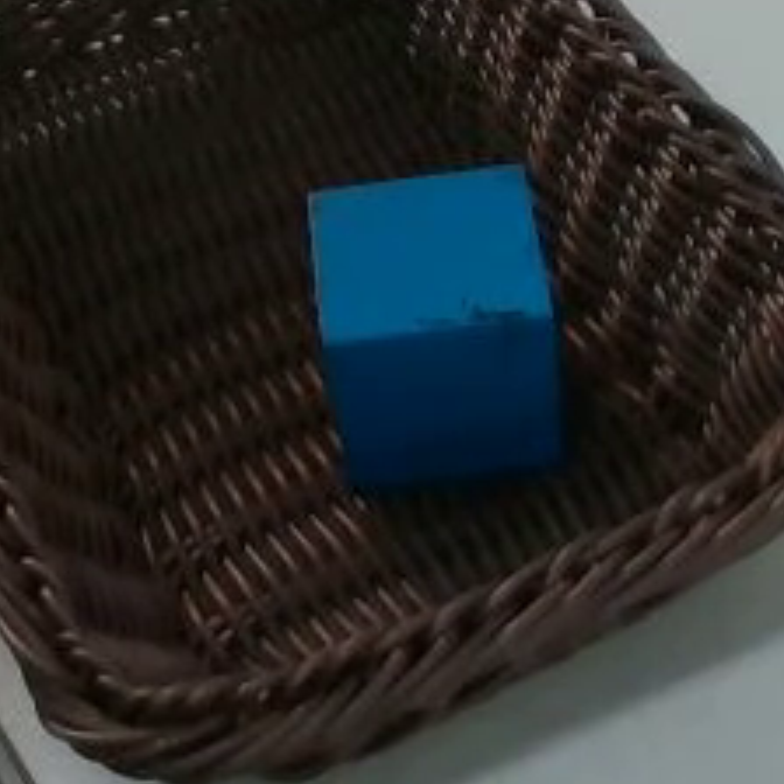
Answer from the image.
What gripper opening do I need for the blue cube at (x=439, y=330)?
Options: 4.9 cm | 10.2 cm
4.9 cm
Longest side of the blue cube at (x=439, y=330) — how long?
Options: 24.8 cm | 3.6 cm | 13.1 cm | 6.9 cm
6.9 cm
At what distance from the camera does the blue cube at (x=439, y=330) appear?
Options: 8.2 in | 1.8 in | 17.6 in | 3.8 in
17.6 in
